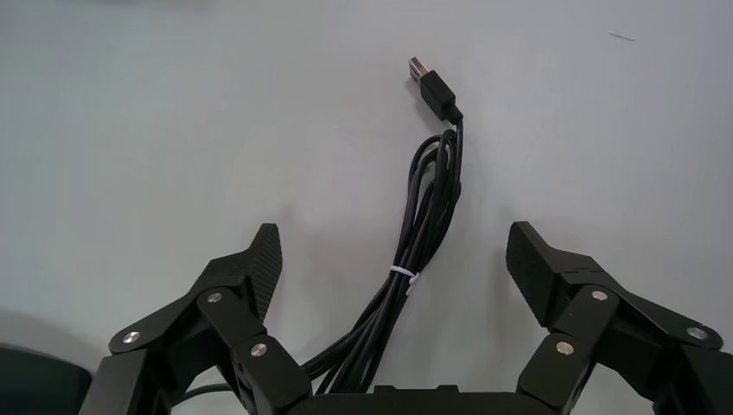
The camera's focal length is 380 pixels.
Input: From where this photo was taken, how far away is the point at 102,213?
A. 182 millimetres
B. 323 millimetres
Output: A
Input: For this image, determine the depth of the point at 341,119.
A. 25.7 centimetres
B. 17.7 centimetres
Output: B
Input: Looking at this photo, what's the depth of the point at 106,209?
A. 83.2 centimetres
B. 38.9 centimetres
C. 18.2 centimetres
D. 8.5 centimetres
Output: C
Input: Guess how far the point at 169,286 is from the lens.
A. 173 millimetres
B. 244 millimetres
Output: A
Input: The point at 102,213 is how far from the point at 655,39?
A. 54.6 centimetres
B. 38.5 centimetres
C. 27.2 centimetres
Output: C
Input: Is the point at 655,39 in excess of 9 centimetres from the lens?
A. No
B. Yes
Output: B
